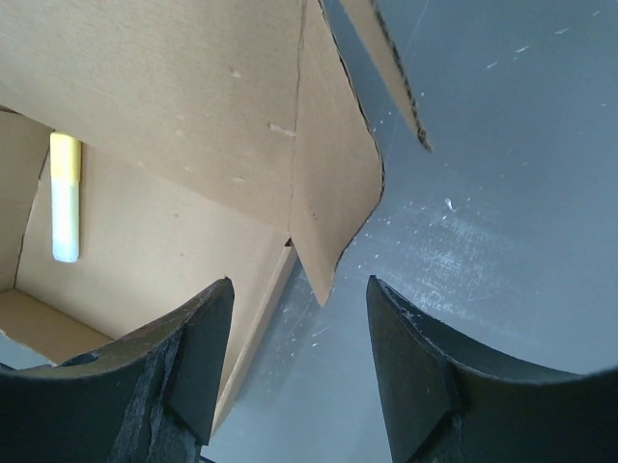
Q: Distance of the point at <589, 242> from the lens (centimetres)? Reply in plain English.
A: From the viewpoint of this photo, the point at <589, 242> is 28.3 cm away.
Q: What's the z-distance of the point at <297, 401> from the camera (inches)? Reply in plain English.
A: Seen from the camera, the point at <297, 401> lies at a depth of 13.6 in.
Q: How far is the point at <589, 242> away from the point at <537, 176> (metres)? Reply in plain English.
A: The point at <589, 242> and the point at <537, 176> sit about 0.064 m from each other.
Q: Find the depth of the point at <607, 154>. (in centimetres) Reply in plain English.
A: Measured from the camera, the point at <607, 154> is 27.2 cm away.
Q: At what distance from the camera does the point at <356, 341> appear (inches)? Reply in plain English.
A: The camera is separated from the point at <356, 341> by 12.9 in.
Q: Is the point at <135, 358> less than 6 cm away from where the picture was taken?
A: No
